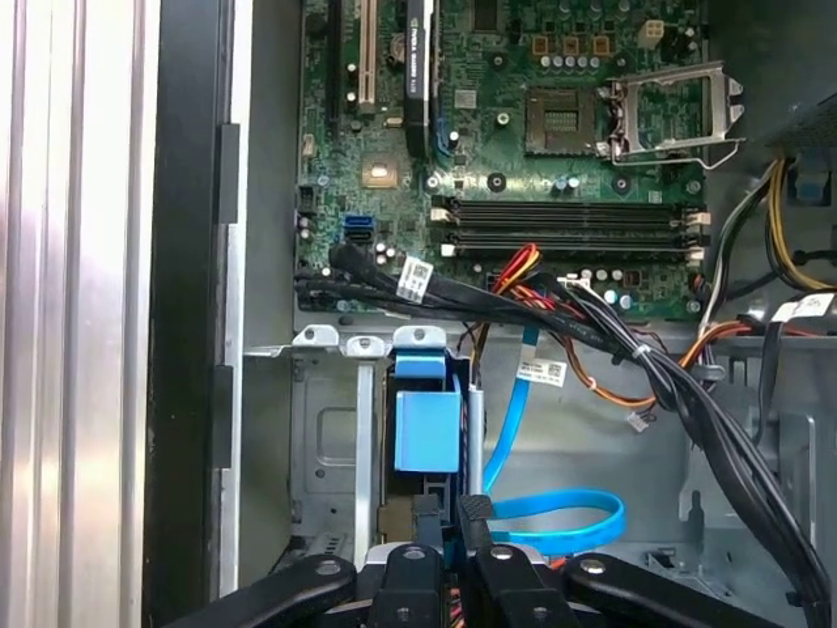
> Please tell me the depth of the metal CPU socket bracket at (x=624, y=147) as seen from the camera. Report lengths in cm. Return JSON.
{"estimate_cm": 30.7}
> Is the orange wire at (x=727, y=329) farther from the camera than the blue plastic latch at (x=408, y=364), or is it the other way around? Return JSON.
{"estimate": "orange wire"}
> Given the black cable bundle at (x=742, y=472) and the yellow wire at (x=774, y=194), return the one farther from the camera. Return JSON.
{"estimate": "yellow wire"}
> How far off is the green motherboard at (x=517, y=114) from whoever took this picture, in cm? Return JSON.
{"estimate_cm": 31.4}
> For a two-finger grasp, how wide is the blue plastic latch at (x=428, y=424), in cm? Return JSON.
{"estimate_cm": 2.0}
